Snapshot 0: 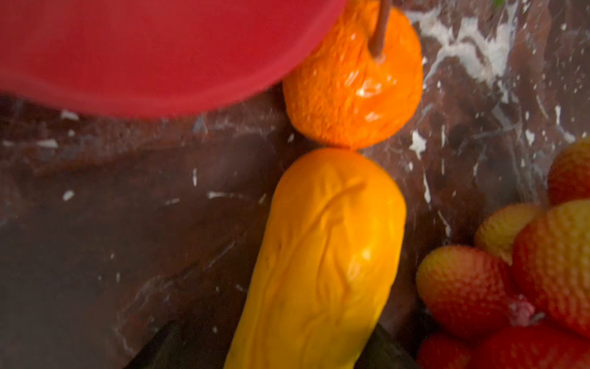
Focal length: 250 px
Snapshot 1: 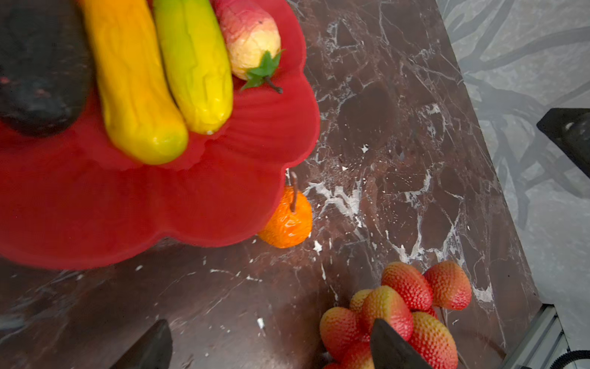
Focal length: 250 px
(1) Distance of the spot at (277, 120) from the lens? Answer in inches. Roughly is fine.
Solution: Depth: 8 inches.
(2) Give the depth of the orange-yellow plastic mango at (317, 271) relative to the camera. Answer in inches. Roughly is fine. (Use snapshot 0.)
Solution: Somewhere near 3 inches.
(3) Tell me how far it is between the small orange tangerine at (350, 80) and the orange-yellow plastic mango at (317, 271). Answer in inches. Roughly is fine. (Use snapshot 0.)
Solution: Best guess: 2 inches.
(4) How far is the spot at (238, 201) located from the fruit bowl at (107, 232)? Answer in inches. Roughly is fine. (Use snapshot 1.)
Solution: approx 3 inches
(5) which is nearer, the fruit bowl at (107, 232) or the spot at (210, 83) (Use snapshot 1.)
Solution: the fruit bowl at (107, 232)
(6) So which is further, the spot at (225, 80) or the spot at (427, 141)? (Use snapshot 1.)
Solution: My answer is the spot at (427, 141).
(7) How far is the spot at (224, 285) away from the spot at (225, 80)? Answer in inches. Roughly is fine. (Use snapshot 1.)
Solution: I get 5 inches.
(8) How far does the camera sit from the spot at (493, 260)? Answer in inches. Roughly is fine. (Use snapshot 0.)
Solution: Its depth is about 4 inches.
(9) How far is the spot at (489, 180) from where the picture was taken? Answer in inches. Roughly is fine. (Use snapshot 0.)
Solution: 6 inches from the camera.
